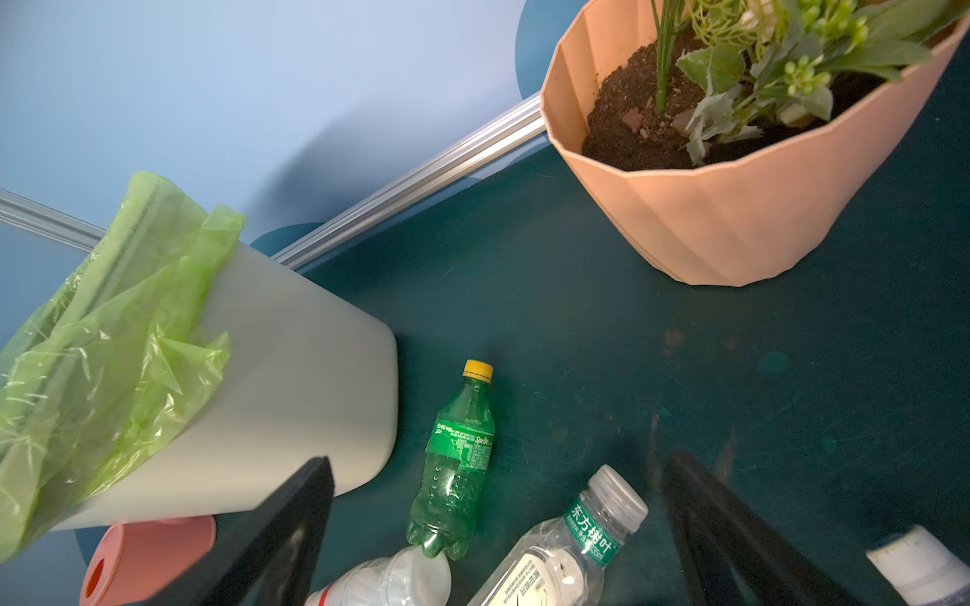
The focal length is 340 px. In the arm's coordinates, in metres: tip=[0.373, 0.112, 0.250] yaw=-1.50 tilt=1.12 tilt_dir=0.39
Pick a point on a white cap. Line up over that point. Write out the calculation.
White cap: at (624, 506)
Spot straight below the gripper: (649, 490)
Error right in the image ~ -0.012 m
Error up in the image ~ -0.010 m
Image right, in the arm's axes = (cos(yaw), sin(yaw)) = (cos(-1.50), sin(-1.50)) = (0.071, -0.997)
Image up, in the arm's axes = (-sin(yaw), cos(yaw)) = (0.997, 0.071)
Move = error right * image right + error up * image up = -0.012 * (0.071, -0.997) + (-0.010) * (0.997, 0.071) = (-0.011, 0.011) m
New position = tip + move = (0.373, 0.112) + (-0.011, 0.011) = (0.362, 0.123) m
Distance to move = sqrt((-0.011)**2 + 0.011**2) = 0.016 m
Lined up to begin with (within 0.02 m)? 0.016 < 0.02, so yes
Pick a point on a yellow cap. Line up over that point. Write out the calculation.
Yellow cap: at (476, 369)
Spot straight below the gripper: (649, 490)
Error right in the image ~ -0.136 m
Error up in the image ~ 0.104 m
Image right, in the arm's axes = (cos(yaw), sin(yaw)) = (cos(-1.50), sin(-1.50)) = (0.071, -0.997)
Image up, in the arm's axes = (-sin(yaw), cos(yaw)) = (0.997, 0.071)
Move = error right * image right + error up * image up = -0.136 * (0.071, -0.997) + 0.104 * (0.997, 0.071) = (0.094, 0.143) m
New position = tip + move = (0.373, 0.112) + (0.094, 0.143) = (0.467, 0.255) m
Distance to move = sqrt(0.094**2 + 0.143**2) = 0.171 m
Lined up to begin with (within 0.02 m)? 0.171 >= 0.02, so no
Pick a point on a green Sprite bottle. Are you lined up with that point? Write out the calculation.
Green Sprite bottle: at (463, 436)
Spot straight below the gripper: (649, 490)
Error right in the image ~ -0.145 m
Error up in the image ~ 0.042 m
Image right, in the arm's axes = (cos(yaw), sin(yaw)) = (cos(-1.50), sin(-1.50)) = (0.071, -0.997)
Image up, in the arm's axes = (-sin(yaw), cos(yaw)) = (0.997, 0.071)
Move = error right * image right + error up * image up = -0.145 * (0.071, -0.997) + 0.042 * (0.997, 0.071) = (0.032, 0.148) m
New position = tip + move = (0.373, 0.112) + (0.032, 0.148) = (0.405, 0.260) m
Distance to move = sqrt(0.032**2 + 0.148**2) = 0.151 m
Lined up (within 0.02 m)? 0.151 >= 0.02, so no
